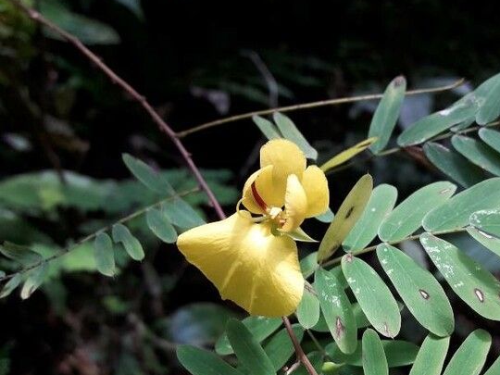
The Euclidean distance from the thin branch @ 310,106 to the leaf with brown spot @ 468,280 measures 7.7 centimeters.
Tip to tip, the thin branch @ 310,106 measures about 8.2 centimeters.
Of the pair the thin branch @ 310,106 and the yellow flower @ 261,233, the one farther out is the thin branch.
